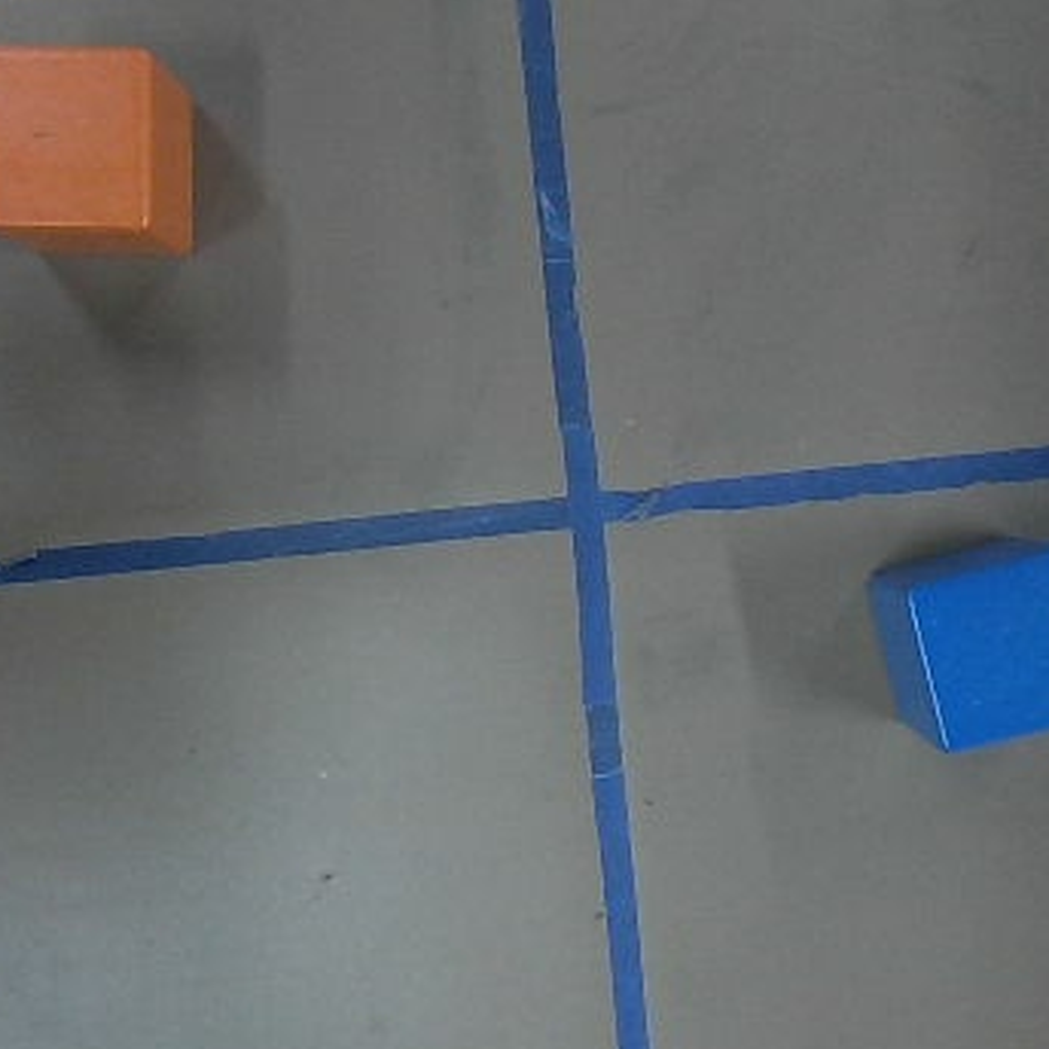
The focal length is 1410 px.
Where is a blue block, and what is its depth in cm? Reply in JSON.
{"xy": [989, 632], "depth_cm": 39.4}
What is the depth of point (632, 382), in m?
0.438
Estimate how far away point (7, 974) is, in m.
0.463
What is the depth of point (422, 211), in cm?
43.5
